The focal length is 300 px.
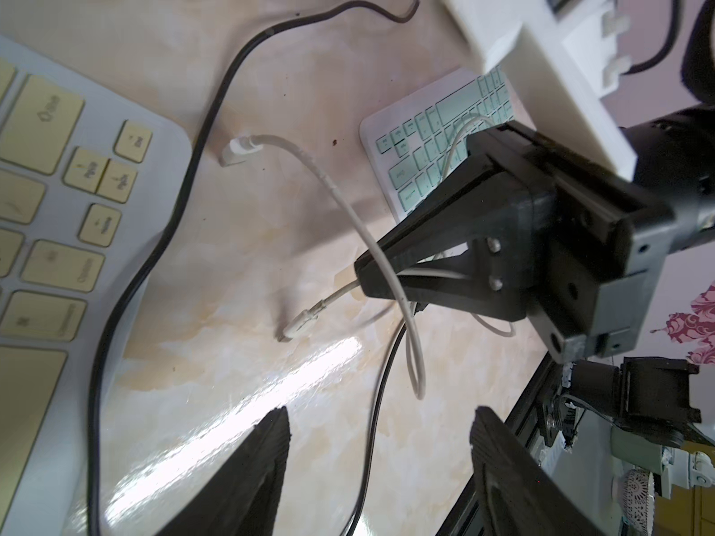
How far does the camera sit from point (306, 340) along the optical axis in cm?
17.7

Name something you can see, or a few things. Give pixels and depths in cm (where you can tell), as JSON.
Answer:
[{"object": "yellow-keyed keyboard", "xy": [14, 208]}, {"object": "thin white cable", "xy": [364, 232]}, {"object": "bare desk", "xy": [246, 278], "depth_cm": 15.6}]

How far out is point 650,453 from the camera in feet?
1.809

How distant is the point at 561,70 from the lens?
82 mm

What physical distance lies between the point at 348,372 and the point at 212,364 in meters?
0.082

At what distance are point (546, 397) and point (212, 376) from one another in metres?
0.398

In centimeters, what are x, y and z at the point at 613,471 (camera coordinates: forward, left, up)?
(60.2, -53.3, -39.6)

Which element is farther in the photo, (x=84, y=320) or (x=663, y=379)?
(x=663, y=379)

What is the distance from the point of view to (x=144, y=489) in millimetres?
132

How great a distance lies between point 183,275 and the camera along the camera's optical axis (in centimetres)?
13.9

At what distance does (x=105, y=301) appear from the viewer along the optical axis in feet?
0.399

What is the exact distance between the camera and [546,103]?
0.100m

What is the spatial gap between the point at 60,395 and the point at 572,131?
20.1 cm

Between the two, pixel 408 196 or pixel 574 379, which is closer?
pixel 408 196

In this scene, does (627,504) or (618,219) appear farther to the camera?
(627,504)

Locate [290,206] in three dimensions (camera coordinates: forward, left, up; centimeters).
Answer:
(17.0, 3.7, 3.3)

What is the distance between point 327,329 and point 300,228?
59 mm

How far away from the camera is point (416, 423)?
0.776 ft
